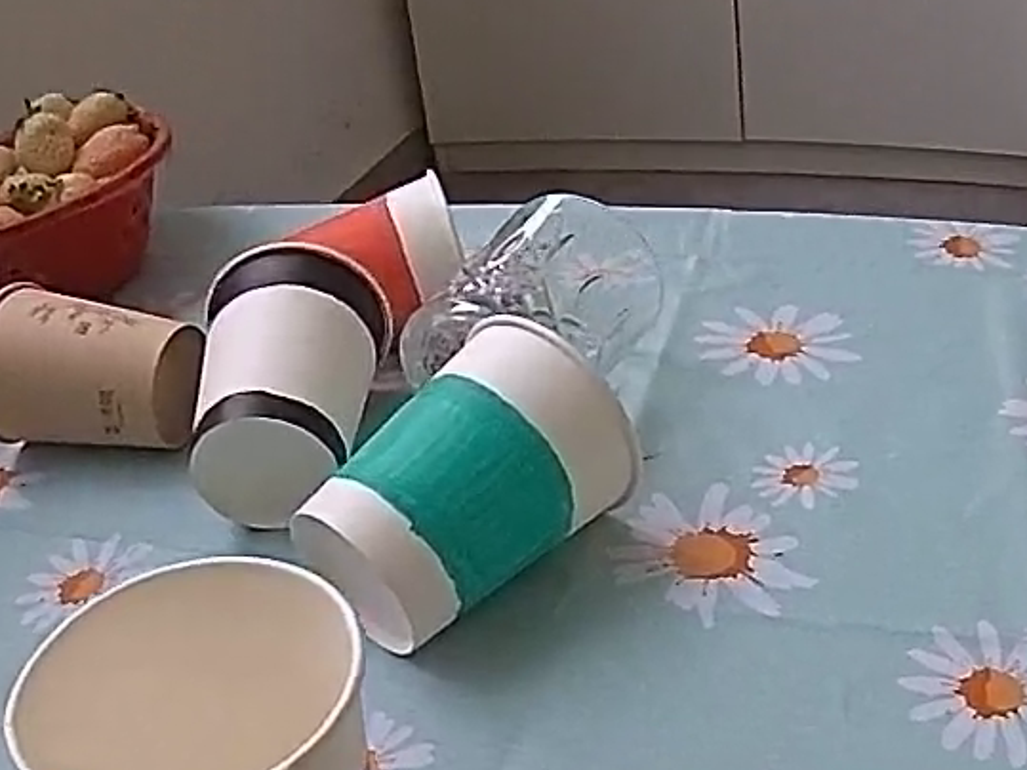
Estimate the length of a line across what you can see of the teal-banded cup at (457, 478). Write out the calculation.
Real size ≈ 6.1 cm
Opposite edges: (392, 413), (538, 559)
Apparent size = √((538 − 392)² + (559 − 413)²) = 206 px
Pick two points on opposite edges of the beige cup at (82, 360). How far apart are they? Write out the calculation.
Real size ≈ 5.8 cm
Opposite edges: (65, 442), (95, 302)
Apparent size = √((95 − 65)² + (442 − 302)²) = 143 px
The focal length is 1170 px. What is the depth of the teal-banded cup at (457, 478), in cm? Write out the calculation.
Distance from the camera = focal length × real size / apparent size = 1170 × 6.1 / 206 = 34.6 cm
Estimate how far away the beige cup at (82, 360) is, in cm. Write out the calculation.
Distance from the camera = focal length × real size / apparent size = 1170 × 5.8 / 143 = 47.5 cm
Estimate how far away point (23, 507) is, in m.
0.45
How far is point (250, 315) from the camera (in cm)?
41.5
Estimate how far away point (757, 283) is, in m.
0.52
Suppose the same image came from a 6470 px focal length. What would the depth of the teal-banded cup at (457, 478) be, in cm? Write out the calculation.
Distance from the camera = focal length × real size / apparent size = 6470 × 6.1 / 206 = 191.6 cm
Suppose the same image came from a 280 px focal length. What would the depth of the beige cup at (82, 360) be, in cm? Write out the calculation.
Distance from the camera = focal length × real size / apparent size = 280 × 5.8 / 143 = 11.4 cm
